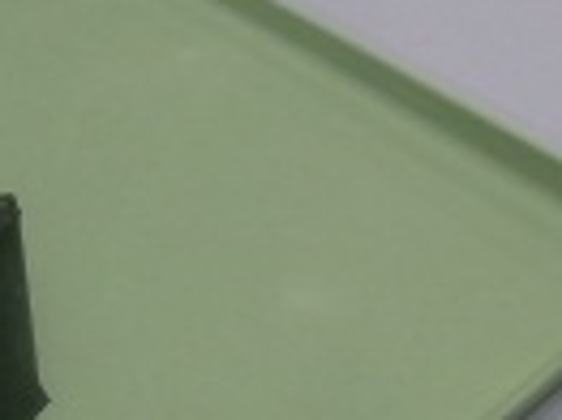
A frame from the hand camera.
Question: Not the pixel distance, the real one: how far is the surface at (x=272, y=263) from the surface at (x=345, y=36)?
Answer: 0.100 m

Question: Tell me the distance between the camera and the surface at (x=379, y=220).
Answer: 0.264 m

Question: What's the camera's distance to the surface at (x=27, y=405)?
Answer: 0.108 m

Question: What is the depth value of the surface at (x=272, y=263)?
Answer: 0.257 m

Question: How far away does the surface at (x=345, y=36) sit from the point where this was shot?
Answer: 0.320 m

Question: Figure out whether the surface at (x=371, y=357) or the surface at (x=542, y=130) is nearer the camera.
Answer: The surface at (x=371, y=357)

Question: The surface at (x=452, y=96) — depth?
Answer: 0.287 m

